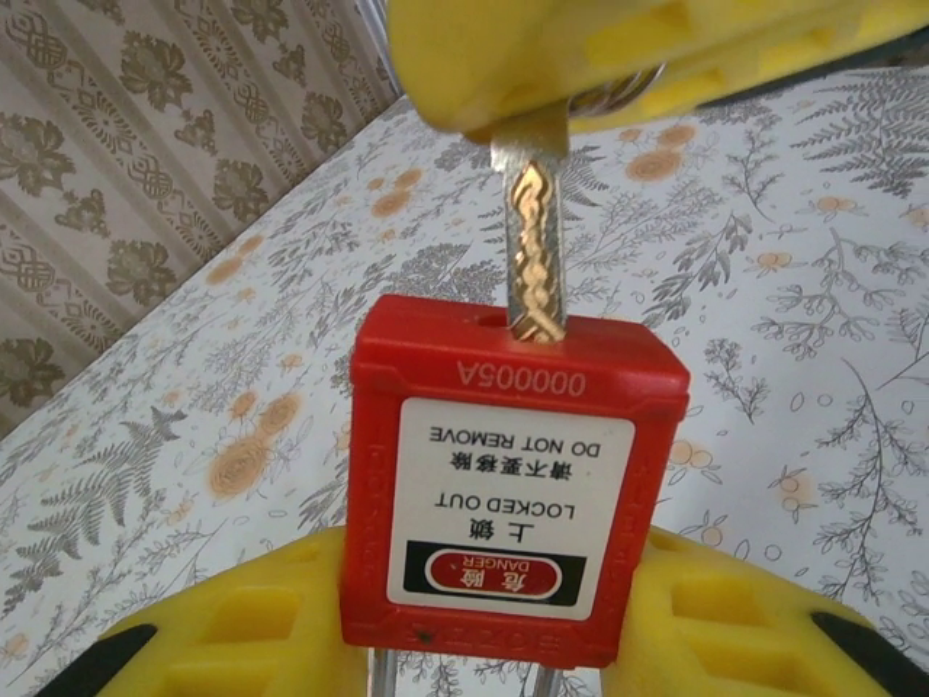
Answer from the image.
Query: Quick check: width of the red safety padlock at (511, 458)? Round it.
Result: about 4 centimetres
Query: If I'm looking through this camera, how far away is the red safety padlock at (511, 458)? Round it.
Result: about 6 centimetres
